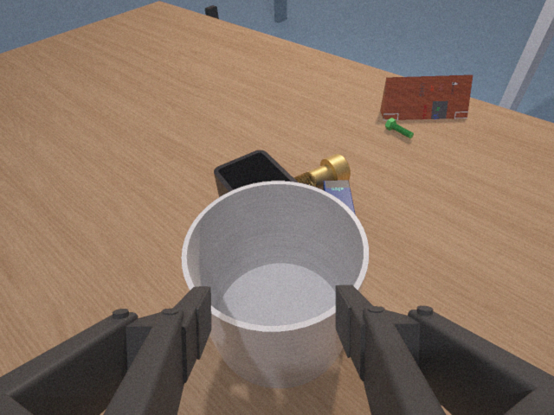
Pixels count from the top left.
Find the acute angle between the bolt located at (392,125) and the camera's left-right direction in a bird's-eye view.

53 degrees

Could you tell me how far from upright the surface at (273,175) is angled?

0 degrees

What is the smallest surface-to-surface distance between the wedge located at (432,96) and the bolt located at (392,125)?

0.5 inches

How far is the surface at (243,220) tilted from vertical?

1 degree

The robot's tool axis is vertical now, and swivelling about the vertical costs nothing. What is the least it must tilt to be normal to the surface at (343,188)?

0 degrees

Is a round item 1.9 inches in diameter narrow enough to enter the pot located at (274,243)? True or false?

true

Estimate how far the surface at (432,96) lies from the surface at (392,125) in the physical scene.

2.6 inches

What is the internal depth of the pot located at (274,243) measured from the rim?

3.5 inches

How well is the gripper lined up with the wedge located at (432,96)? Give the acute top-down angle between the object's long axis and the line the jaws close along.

1 degree

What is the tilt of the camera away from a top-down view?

44 degrees

